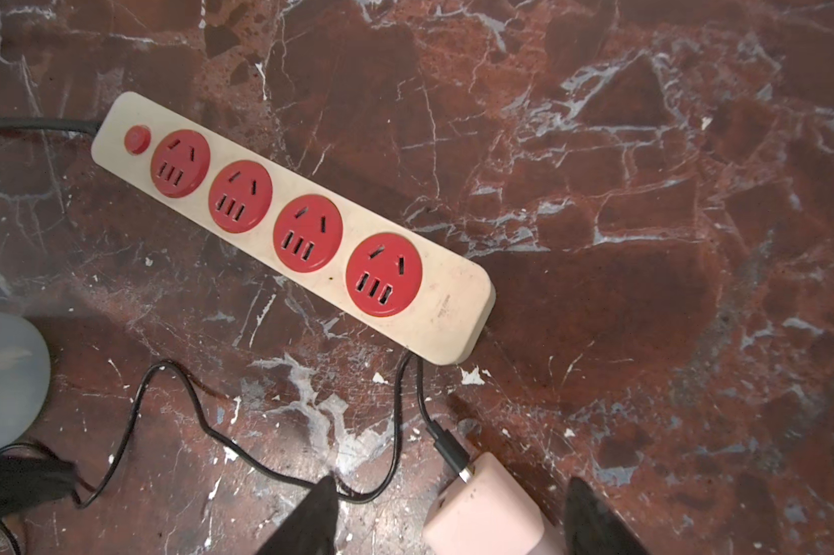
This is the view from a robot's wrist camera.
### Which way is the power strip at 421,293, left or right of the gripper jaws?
I'd say left.

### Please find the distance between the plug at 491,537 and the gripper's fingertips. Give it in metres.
It measures 0.06 metres.

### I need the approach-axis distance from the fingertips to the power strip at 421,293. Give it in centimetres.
About 8 centimetres along the axis.

